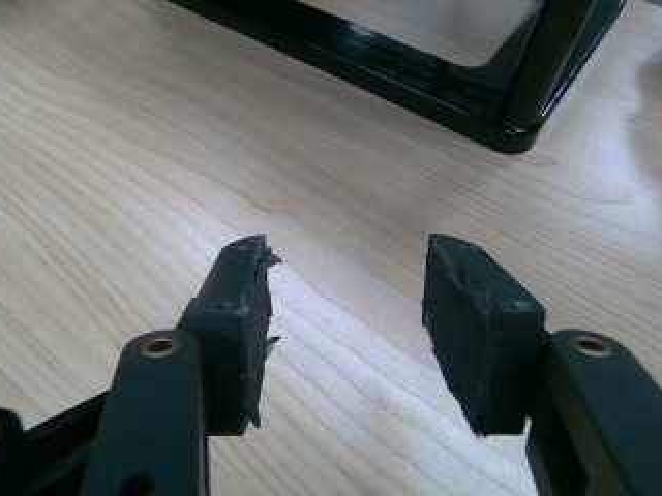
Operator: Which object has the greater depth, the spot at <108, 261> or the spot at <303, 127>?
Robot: The more distant is the spot at <303, 127>.
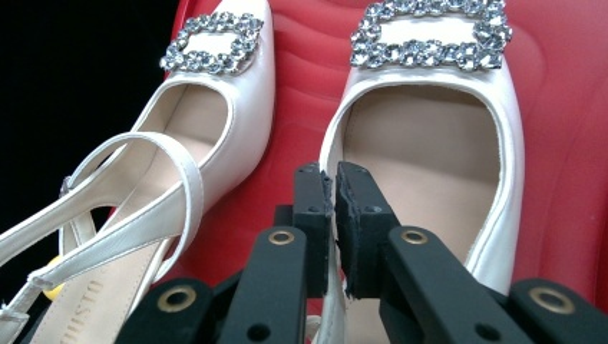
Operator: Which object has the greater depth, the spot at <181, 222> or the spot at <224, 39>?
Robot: The more distant is the spot at <224, 39>.
